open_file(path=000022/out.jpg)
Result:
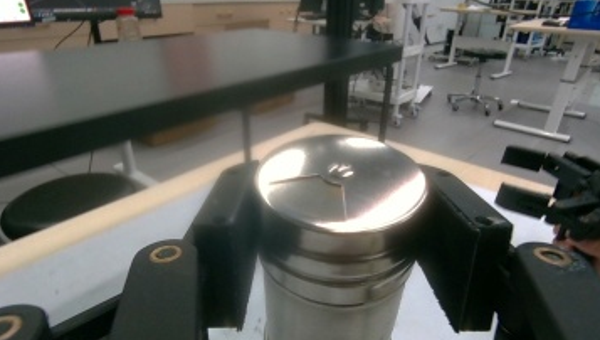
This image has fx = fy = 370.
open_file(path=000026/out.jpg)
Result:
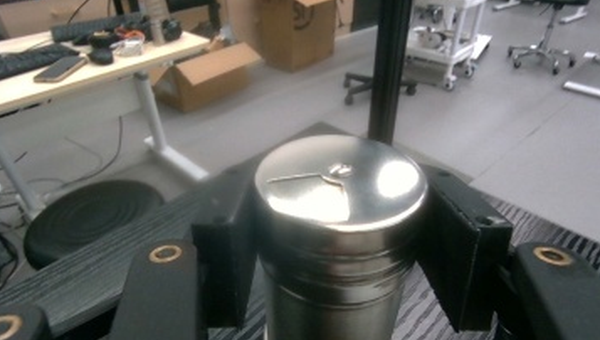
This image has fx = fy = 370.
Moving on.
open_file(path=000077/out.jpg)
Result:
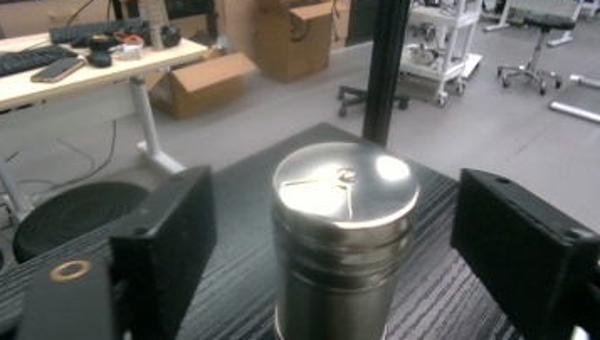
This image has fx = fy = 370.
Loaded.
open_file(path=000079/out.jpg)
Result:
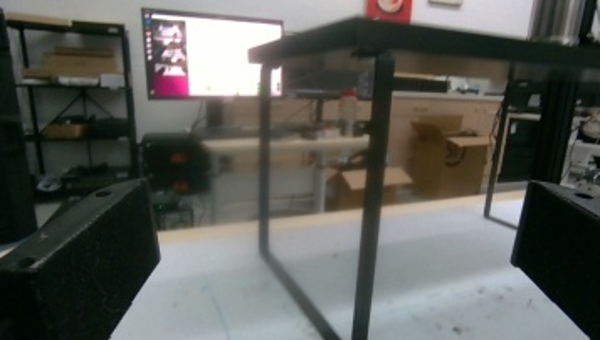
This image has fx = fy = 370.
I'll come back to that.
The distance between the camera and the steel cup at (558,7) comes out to 0.32 m.
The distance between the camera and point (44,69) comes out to 2.51 m.
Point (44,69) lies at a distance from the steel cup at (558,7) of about 3.01 m.
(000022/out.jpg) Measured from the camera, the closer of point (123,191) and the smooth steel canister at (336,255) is the smooth steel canister at (336,255).
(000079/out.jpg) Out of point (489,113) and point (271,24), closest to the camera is point (271,24).
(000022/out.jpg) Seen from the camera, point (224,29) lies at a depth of 2.81 m.
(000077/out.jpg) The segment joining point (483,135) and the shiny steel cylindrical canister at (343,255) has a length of 2.32 m.
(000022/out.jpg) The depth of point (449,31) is 5.11 m.
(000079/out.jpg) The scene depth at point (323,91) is 1.85 m.
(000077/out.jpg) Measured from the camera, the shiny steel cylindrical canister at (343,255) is 0.09 m away.
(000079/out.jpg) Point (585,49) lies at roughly 0.26 m from the camera.
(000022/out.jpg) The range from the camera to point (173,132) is 2.35 m.
